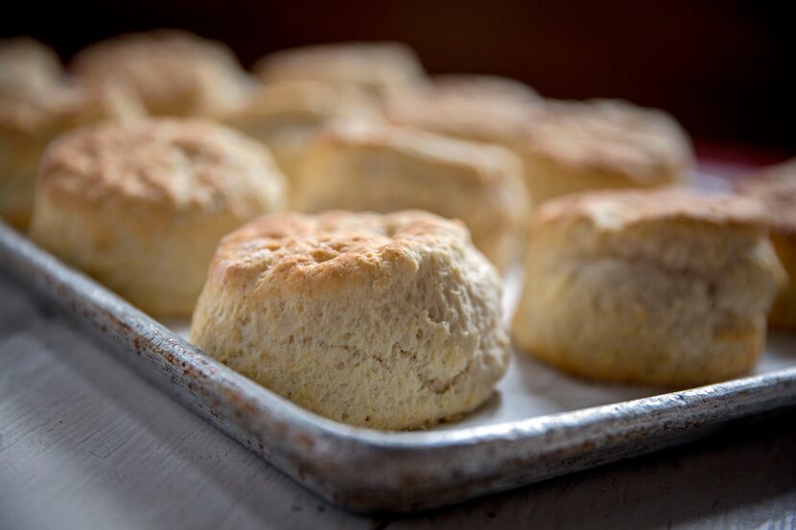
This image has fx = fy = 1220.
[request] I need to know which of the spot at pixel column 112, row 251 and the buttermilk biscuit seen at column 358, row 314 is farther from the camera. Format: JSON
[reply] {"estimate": "spot at pixel column 112, row 251"}
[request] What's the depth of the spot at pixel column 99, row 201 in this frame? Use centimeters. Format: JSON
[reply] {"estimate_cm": 31.6}
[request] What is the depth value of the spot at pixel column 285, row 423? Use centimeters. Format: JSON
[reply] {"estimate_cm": 22.5}
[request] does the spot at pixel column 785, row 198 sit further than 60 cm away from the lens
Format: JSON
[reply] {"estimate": false}
